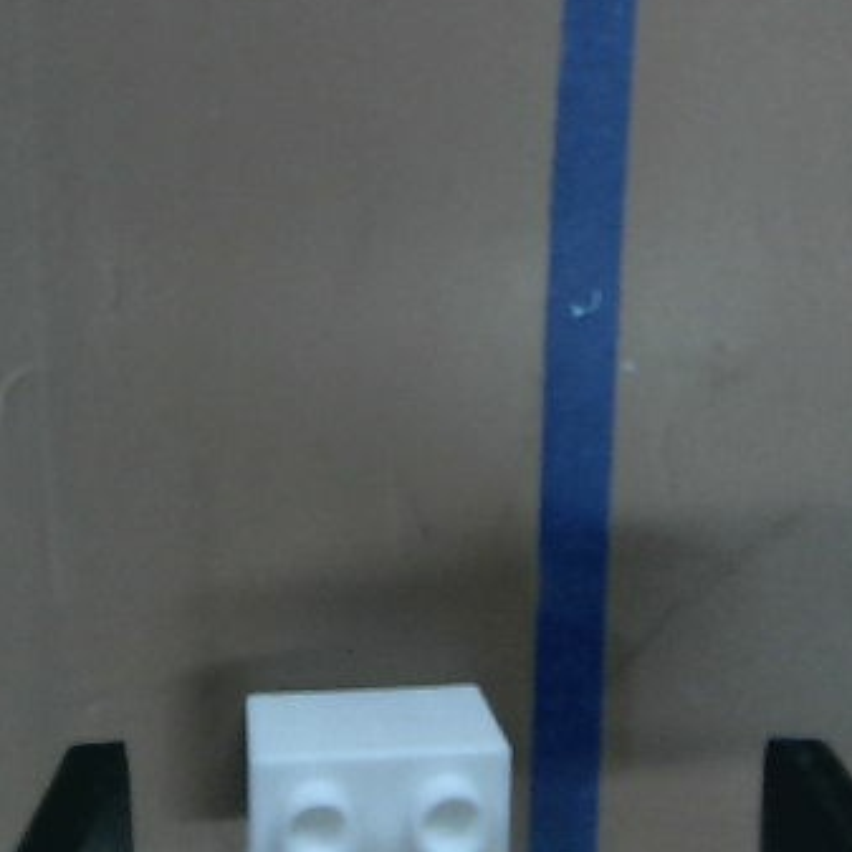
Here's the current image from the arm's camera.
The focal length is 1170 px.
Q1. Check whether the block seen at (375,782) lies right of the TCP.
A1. No

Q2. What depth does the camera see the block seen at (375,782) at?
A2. 147 millimetres

